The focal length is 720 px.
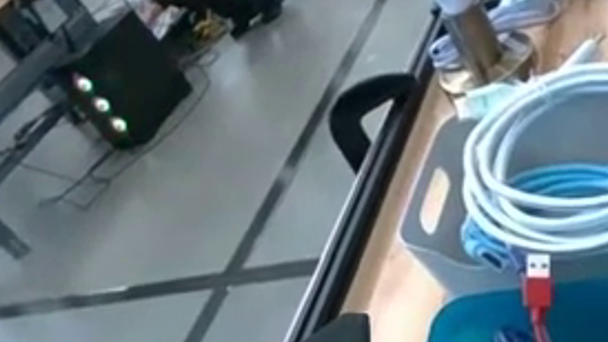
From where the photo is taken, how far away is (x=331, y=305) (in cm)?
56.7

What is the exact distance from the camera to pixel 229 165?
3333 mm

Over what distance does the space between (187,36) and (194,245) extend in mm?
2268

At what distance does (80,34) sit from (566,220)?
4.091 m

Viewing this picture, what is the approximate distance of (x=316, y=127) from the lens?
3.182 metres

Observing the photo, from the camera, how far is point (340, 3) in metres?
4.273

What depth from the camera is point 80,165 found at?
429.9cm

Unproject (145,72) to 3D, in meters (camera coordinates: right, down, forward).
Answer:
(-0.824, -0.521, 4.185)

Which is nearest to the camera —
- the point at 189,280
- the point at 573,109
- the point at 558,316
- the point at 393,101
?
the point at 558,316

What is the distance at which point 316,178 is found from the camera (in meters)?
2.824

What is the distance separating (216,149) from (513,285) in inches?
125.52

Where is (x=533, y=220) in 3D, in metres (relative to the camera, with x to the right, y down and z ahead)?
(0.129, 0.028, 0.391)

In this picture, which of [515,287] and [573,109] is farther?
[573,109]

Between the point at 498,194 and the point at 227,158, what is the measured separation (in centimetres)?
301.7

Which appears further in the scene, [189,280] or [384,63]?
[384,63]

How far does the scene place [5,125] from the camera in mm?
4513

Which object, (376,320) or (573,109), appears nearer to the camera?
(573,109)

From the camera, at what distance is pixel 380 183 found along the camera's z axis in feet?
2.190

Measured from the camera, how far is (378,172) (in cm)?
67.7

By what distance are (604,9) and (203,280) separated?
214.0 cm

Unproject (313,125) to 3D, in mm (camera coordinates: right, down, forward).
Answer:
(56, -194, 3214)

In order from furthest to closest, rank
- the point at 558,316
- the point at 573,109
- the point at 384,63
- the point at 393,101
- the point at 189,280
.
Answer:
1. the point at 384,63
2. the point at 189,280
3. the point at 393,101
4. the point at 573,109
5. the point at 558,316

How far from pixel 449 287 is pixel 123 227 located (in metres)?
3.050
